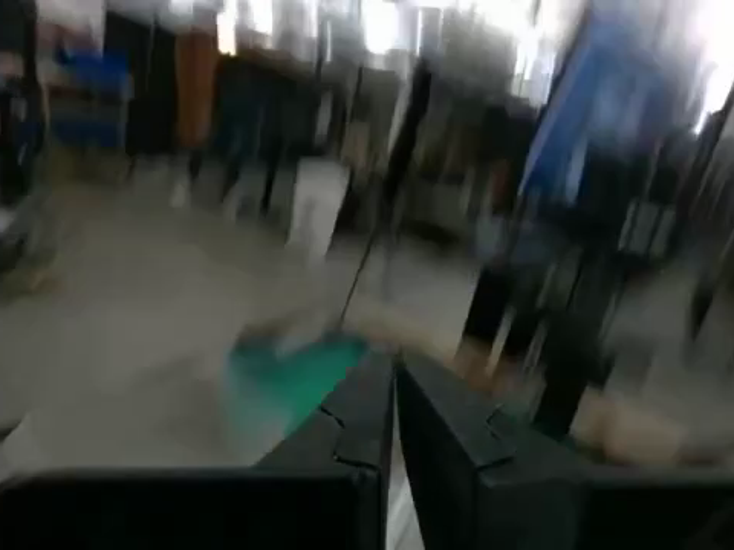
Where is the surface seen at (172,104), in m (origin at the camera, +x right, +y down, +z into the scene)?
(-1.739, -1.518, 4.350)

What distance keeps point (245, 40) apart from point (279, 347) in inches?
163.28

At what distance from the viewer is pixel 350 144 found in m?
4.230

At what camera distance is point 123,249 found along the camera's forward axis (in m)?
3.162

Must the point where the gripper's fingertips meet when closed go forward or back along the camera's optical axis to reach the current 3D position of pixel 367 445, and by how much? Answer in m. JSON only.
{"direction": "back", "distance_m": 0.046}

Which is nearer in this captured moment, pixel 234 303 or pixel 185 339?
pixel 185 339

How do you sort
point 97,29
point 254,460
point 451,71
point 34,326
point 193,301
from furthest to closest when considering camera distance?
point 97,29 → point 451,71 → point 193,301 → point 34,326 → point 254,460

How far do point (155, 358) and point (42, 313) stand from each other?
0.633 meters

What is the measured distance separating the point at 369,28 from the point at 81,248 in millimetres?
2699

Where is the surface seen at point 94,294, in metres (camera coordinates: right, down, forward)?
(-1.432, 0.101, 2.535)

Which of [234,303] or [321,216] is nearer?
[234,303]

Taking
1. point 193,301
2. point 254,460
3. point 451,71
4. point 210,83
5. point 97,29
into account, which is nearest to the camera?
point 254,460

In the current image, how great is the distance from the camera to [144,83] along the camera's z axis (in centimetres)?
416.2

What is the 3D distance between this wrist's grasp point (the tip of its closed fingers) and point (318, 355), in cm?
54.7

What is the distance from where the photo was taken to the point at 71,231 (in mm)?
3273

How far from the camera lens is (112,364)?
202.3 cm

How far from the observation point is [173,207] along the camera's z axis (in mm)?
4296

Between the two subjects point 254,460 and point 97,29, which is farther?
point 97,29

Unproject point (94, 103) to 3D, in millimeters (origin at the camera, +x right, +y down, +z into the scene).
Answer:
(-2241, -1411, 3972)

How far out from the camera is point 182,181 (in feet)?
15.049

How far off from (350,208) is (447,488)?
14.322ft

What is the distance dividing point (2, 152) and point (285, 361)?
301.4cm

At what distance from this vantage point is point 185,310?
2.599 meters

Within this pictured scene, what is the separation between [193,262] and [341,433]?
3369 mm

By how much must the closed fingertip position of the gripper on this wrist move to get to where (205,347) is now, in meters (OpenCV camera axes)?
(-0.766, 0.322, 2.190)

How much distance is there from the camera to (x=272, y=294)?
3.043 meters

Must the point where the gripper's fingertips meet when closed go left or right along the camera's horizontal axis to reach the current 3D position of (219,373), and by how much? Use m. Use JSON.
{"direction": "left", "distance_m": 0.159}
